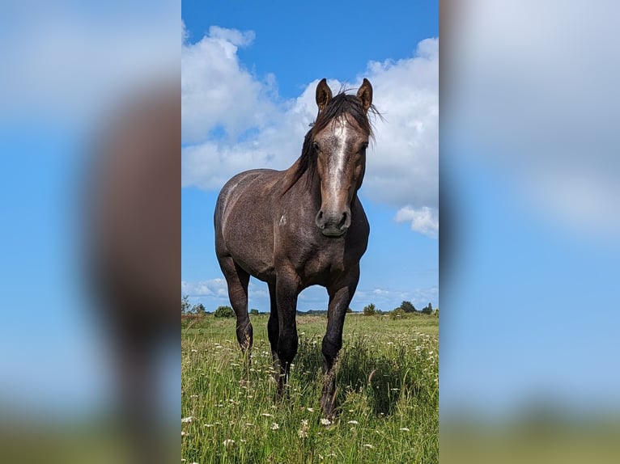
> depth of the horse at (301, 231)
In meters, please. Tell me briefly.
Its depth is about 3.7 metres.
